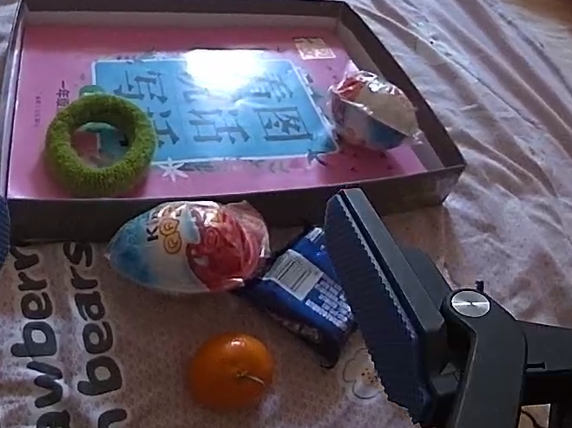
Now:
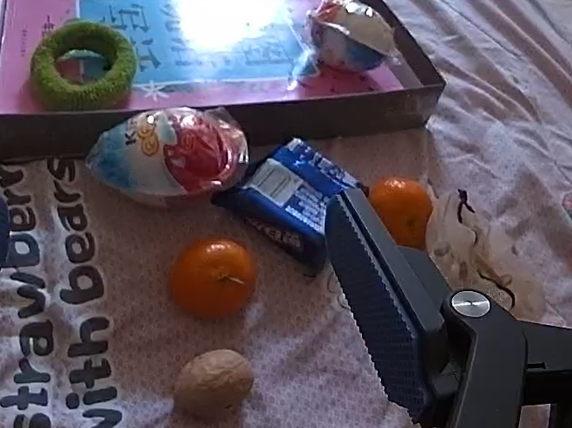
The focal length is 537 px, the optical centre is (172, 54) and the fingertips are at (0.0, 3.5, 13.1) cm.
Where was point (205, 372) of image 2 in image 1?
out of view
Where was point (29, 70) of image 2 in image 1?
[43, 145]
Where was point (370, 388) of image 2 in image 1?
out of view
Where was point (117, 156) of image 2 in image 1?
[138, 251]
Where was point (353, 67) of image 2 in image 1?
[374, 146]
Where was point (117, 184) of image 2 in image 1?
[137, 278]
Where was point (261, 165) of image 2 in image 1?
[281, 256]
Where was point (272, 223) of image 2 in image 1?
[291, 317]
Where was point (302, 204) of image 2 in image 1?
[322, 297]
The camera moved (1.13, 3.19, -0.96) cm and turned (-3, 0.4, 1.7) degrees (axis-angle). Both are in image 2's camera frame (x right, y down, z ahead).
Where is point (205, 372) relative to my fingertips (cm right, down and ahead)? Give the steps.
In image 1: out of view, so can't triangulate
Estimated depth ~ 19.0 cm
Right of the camera ~ 1.3 cm
Down from the camera ~ 12.9 cm
Offset = (right, down, depth) - fingertips = (1.3, 12.9, 19.0) - (0.0, 3.5, 13.1) = (1.3, 9.4, 5.9) cm
Would the fingertips close on that exact spot? no
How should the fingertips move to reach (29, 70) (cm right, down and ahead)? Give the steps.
In image 1: (43, 145)
Lens distortion: small
Corrected for the turn = (43, 145) rotated by (3, -0.4, -1.7) degrees = (42, 120)
Shift in y = 120 - 70 = 50 px
Pixels from centre = 120 - 54 = 66 px
Depth = (focal length * move down - pixels from centre * move ahead) / shift = (537 * 3.19 - 66 * (-0.96)) / 50 = (1713.03 - (-63.36)) / 50 = 1776.39 / 50 = 35.5 cm
Right of the camera ~ -9.7 cm
Down from the camera ~ 1.1 cm
Offset = (right, down, depth) - fingertips = (-9.7, 1.1, 35.5) - (0.0, 3.5, 13.1) = (-9.7, -2.4, 22.4) cm
Would the fingertips close on that exact spot? no
